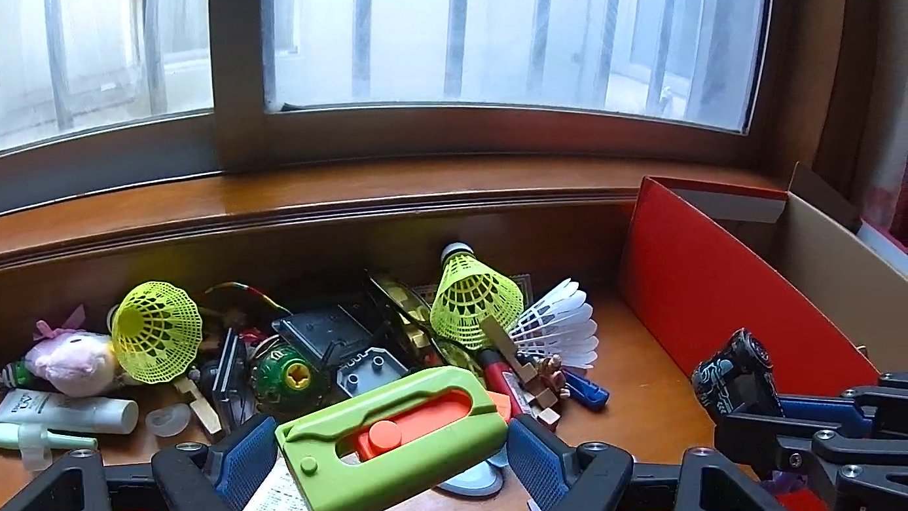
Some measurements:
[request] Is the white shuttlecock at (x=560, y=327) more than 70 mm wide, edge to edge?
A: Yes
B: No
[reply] B
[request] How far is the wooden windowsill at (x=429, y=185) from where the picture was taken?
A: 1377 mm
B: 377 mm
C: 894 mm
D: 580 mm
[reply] B
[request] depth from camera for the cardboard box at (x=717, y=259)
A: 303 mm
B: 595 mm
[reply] A
